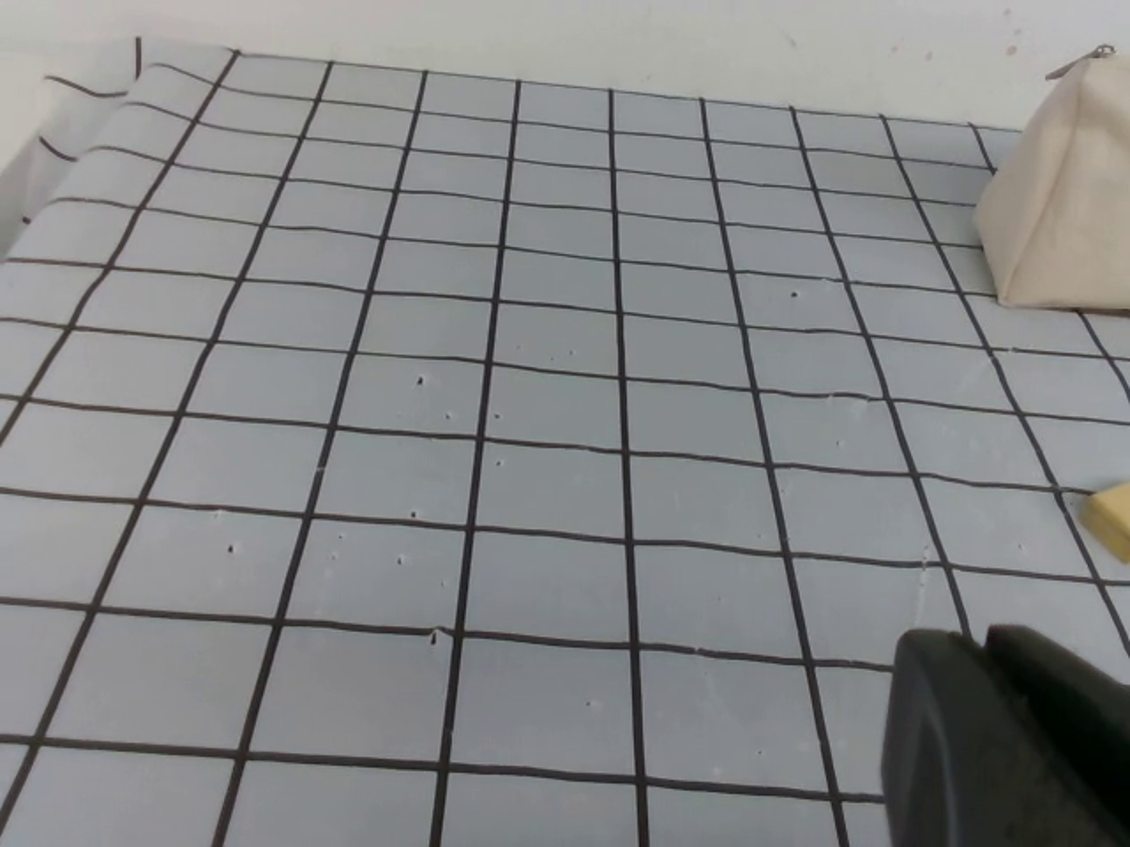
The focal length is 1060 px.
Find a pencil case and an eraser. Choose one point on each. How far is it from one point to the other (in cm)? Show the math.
Pencil case: at (1058, 194), depth ≈ 42.2 cm
Eraser: at (1113, 517), depth ≈ 34.8 cm
Offset across the image ≈ 12.2 cm
Depth offset = 42.2 - 34.8 = 7.4 cm
Total distance = sqrt(offset across the image^2 + depth offset^2) = sqrt(12.2^2 + 7.4^2) = 14.3 cm
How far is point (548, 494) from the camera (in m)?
0.341
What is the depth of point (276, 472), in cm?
33.7
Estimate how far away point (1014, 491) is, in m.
0.362
